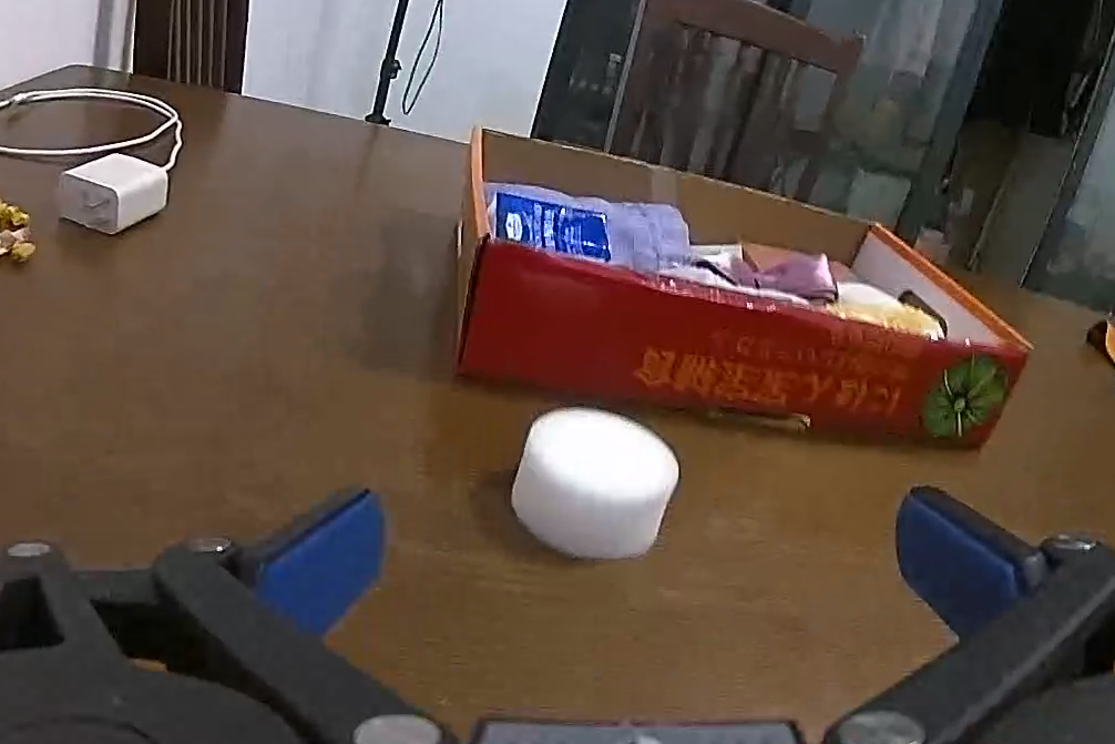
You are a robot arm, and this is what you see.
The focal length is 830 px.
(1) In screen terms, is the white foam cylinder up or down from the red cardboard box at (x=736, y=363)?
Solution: down
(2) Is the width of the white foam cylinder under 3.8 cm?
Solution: no
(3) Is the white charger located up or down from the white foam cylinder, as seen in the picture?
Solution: up
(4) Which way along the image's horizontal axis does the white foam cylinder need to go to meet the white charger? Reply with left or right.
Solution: left
